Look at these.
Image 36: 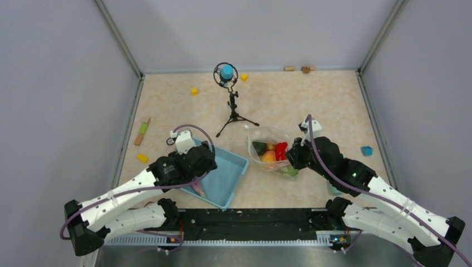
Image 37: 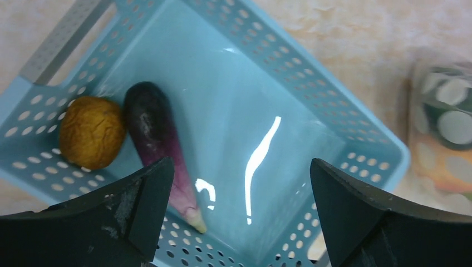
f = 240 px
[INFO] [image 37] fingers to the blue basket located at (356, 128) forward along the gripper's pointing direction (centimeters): 8
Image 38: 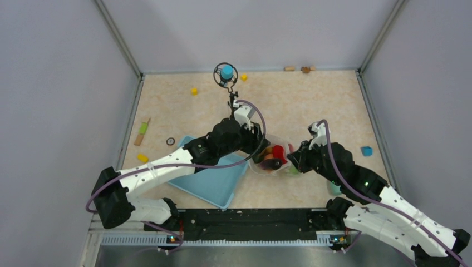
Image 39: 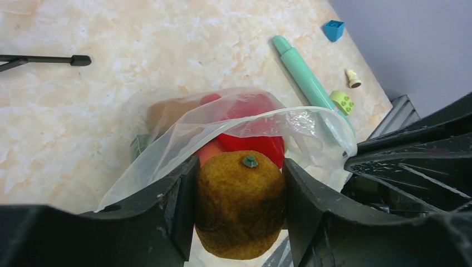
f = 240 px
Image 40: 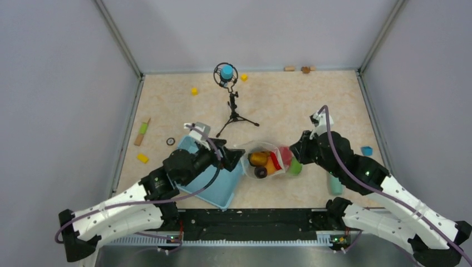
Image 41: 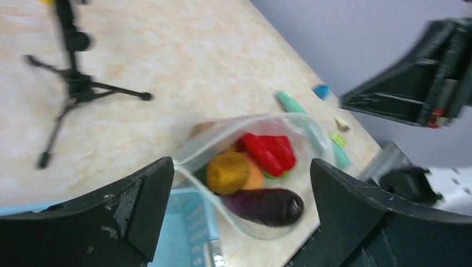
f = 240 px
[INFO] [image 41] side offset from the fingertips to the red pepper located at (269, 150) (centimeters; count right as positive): 5
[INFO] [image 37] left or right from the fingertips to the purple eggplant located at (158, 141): left
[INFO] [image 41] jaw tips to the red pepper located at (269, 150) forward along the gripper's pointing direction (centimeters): 13
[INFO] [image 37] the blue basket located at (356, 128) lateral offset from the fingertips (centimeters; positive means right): 12
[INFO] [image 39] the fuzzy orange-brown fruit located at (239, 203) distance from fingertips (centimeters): 4
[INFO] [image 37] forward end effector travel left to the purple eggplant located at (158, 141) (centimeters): 6
